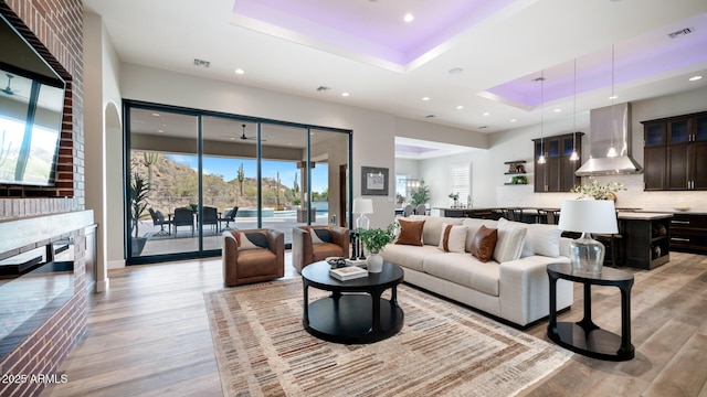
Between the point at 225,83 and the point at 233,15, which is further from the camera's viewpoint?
the point at 225,83

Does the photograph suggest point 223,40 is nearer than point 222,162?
Yes

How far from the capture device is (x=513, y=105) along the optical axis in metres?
6.95

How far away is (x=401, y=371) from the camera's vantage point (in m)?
2.06

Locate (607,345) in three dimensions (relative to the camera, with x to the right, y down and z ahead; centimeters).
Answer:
(202, 118, 234)

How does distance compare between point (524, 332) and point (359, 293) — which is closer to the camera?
point (524, 332)

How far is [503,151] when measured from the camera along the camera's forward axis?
9484 millimetres

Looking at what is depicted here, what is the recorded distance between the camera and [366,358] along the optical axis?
2.21 meters

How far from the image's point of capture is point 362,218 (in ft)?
14.4

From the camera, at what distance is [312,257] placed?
4402 mm

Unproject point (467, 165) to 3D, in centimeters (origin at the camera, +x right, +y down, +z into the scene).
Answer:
(419, -120, 1078)

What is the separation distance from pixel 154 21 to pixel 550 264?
520cm

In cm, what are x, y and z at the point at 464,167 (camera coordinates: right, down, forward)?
(414, -117, 1095)

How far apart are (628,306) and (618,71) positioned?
5.78 m

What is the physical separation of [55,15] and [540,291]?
470 centimetres

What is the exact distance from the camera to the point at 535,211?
703 cm

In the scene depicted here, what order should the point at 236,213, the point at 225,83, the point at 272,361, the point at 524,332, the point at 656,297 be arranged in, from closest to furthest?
the point at 272,361, the point at 524,332, the point at 656,297, the point at 225,83, the point at 236,213

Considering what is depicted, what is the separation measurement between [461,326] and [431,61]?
3780 mm

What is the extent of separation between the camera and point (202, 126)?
558 cm

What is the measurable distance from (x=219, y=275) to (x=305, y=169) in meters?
3.25

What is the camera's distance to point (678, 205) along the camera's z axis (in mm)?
6168

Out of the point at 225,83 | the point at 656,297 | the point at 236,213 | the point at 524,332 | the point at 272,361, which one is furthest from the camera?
the point at 236,213

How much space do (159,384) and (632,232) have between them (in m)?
6.70
